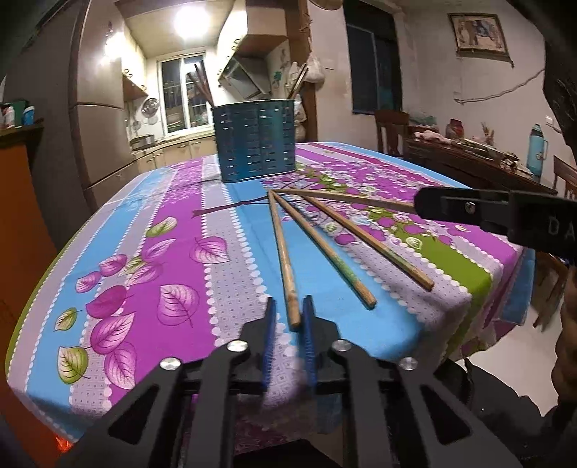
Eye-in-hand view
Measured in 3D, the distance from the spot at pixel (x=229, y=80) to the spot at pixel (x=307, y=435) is 331.6 centimeters.
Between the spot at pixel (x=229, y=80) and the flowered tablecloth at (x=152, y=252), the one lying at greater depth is the spot at pixel (x=229, y=80).
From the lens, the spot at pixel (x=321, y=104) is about 142.5 centimeters away.
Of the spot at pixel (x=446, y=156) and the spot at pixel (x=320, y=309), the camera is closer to the spot at pixel (x=320, y=309).
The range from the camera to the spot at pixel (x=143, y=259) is 19.1 centimeters.
